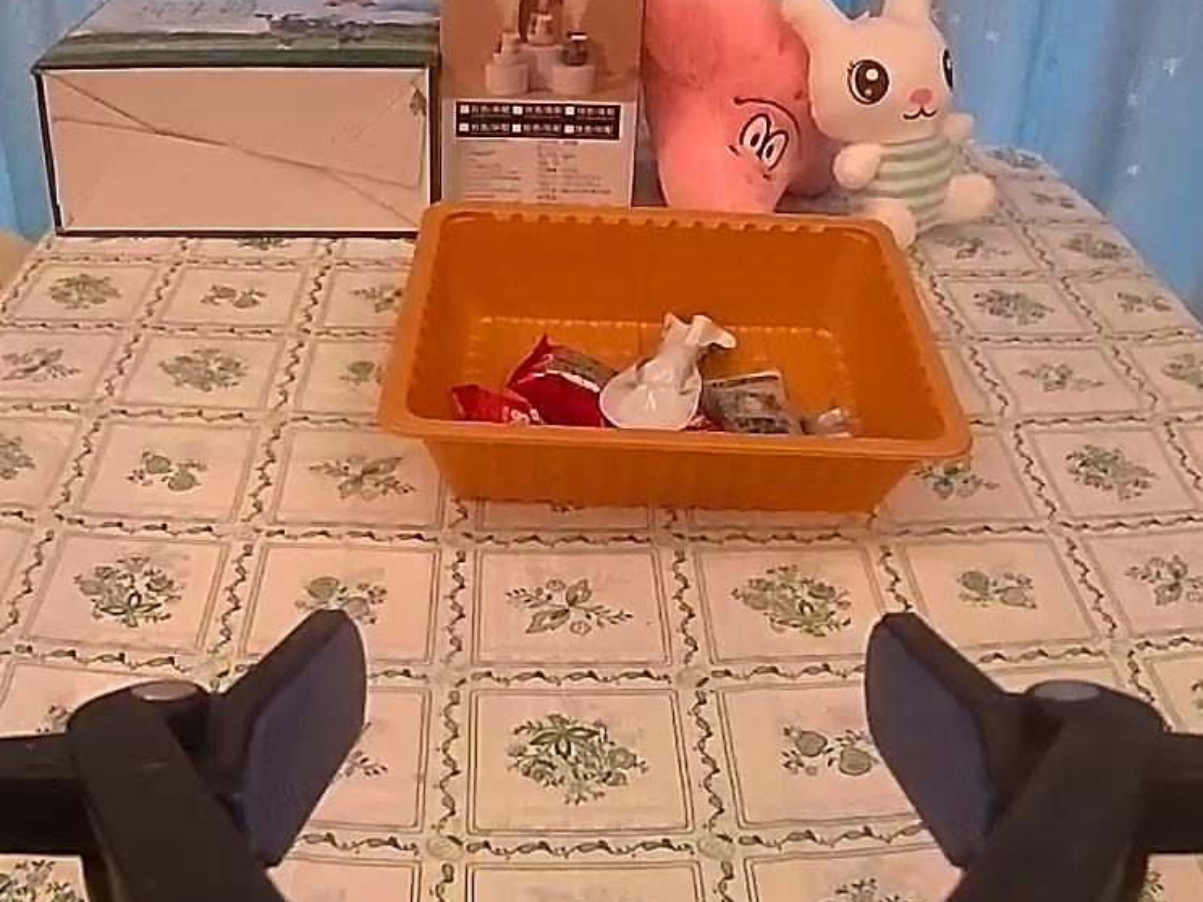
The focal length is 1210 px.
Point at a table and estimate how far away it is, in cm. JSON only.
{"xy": [616, 615], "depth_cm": 53.3}
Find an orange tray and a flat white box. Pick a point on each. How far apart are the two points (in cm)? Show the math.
Orange tray: at (471, 453), depth ≈ 56.0 cm
Flat white box: at (236, 122), depth ≈ 77.0 cm
Offset in the image plane ≈ 27.2 cm
Depth offset = 77.0 − 56.0 = 21.0 cm
Straight-line distance = √(offset in the image plane² + depth offset²) = √(27.2² + 21.0²) = 34.4 cm
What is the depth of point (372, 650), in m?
0.50
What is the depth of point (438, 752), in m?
0.46
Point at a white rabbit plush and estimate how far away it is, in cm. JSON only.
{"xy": [891, 105], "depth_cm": 79.6}
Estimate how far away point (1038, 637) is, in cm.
52.5
